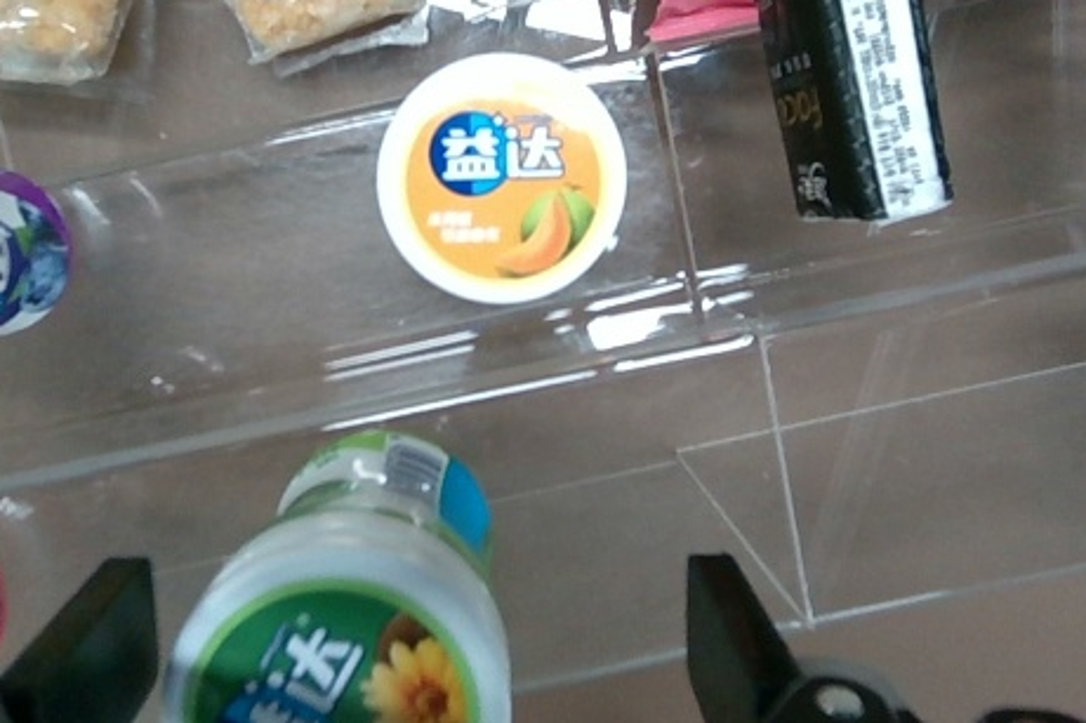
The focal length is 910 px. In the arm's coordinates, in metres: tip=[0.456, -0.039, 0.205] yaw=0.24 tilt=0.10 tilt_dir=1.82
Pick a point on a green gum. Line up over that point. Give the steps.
Green gum: pixel (342, 670)
Where the gripper would land: (429, 565)
Gap right in the picture ≈ -0.012 m
Gap up in the picture ≈ -0.010 m
Picture right, in the arm's axes = (cos(yaw), sin(yaw)) = (cos(0.24), sin(0.24)) = (0.971, 0.238)
Picture up, in the arm's axes = (-sin(yaw), cos(yaw)) = (-0.238, 0.971)
Move = gap right · picture right + gap up · picture up = -0.012 · (0.971, 0.238) + (-0.010) · (-0.238, 0.971) = (-0.009, -0.013) m
New position = tip + move = (0.456, -0.039) + (-0.009, -0.013) = (0.447, -0.052) m
Distance to move = √((-0.009)² + (-0.013)²) = 0.016 m
Lined up before the move (within 0.02 m)? 0.016 < 0.02, so yes
